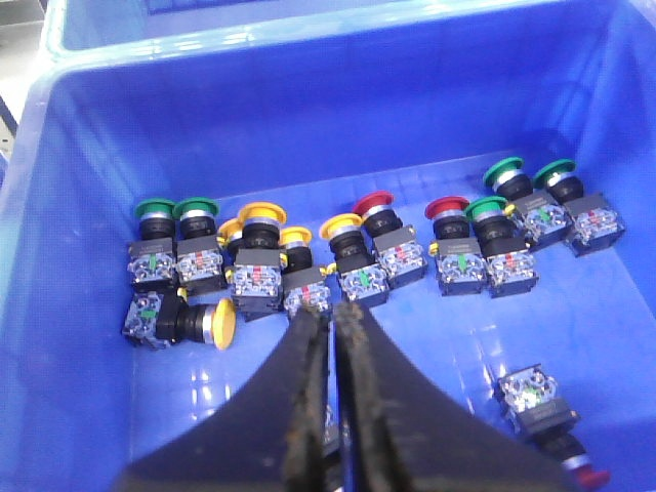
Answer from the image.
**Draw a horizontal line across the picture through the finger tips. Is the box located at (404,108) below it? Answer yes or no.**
No

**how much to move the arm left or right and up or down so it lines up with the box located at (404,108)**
Right: 6.6 cm, up: 1.7 cm

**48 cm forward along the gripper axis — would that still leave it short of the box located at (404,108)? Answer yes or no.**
No

